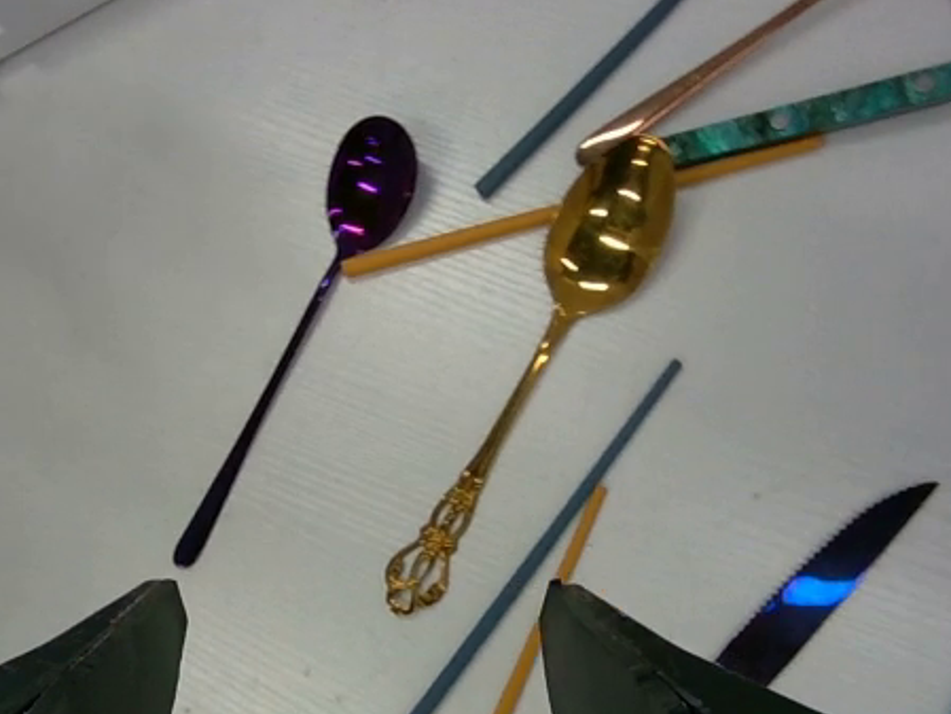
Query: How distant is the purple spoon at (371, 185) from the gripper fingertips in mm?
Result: 230 millimeters
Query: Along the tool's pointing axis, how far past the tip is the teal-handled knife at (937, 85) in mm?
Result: 211 millimeters
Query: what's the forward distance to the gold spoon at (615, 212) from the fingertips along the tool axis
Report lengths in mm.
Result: 189 millimeters
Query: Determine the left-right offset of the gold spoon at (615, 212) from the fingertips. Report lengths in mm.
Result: Right 92 millimeters
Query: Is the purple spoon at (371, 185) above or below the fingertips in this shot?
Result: Above
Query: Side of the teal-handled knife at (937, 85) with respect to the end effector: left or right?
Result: Right
